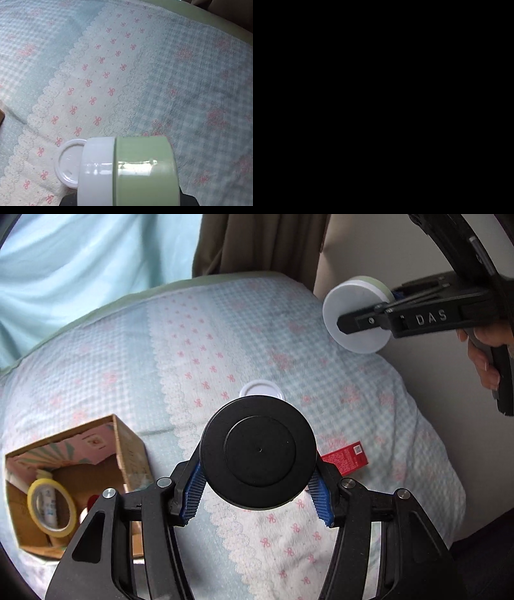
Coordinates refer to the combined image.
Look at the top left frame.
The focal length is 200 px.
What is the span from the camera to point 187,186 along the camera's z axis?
0.267 m

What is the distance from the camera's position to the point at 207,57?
0.395 m

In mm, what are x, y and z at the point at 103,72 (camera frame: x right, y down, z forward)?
(-44, -59, 371)

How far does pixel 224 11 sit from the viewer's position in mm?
495

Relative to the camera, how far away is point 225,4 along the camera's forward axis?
0.469 meters

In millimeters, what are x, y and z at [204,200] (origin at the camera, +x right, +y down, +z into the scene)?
(121, 146, 253)

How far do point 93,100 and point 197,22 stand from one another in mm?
329

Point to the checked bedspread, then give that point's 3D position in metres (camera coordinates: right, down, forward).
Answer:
(159, 71), at (0.063, -0.063, 0.372)

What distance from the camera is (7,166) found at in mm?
280

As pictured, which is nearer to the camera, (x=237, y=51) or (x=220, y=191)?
(x=220, y=191)

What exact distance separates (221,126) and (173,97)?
102 millimetres

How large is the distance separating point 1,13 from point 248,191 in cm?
80.3

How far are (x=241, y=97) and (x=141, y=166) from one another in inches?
14.31

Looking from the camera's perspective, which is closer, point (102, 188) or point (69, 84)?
point (102, 188)

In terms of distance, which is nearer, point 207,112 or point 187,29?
point 207,112

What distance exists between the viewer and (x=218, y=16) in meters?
0.502

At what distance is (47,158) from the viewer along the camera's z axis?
0.952 feet

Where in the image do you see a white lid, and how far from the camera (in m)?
(70, 164), 0.240 m

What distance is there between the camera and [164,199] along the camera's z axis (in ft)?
0.207
